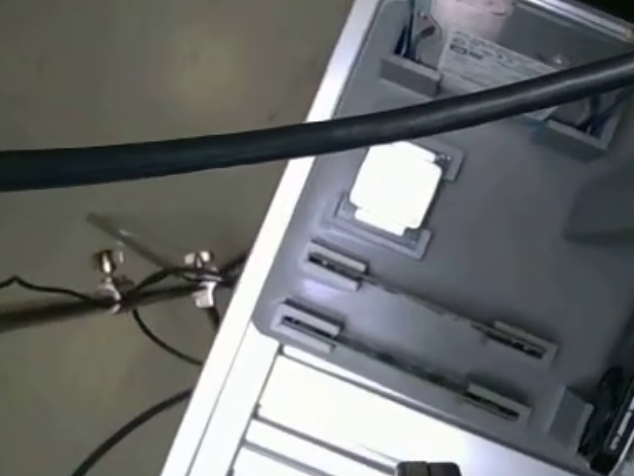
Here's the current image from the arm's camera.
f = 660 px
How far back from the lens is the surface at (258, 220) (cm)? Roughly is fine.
~125 cm.
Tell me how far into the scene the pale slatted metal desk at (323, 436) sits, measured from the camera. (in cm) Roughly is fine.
~38 cm.
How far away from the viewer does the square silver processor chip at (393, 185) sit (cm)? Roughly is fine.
~36 cm.
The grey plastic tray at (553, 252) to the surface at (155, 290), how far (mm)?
~437 mm.
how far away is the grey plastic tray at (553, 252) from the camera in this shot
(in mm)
~360 mm.
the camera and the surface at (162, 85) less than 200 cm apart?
Yes.
